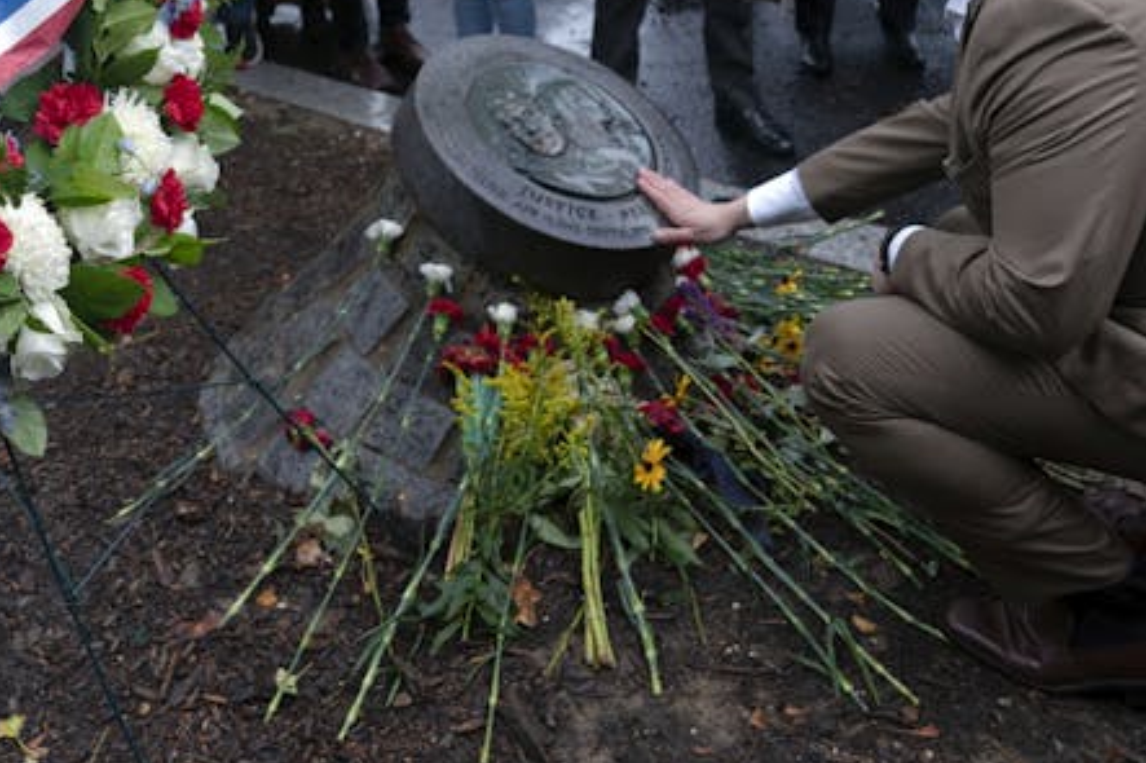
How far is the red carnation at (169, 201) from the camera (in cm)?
240.4
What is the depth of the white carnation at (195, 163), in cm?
257.4
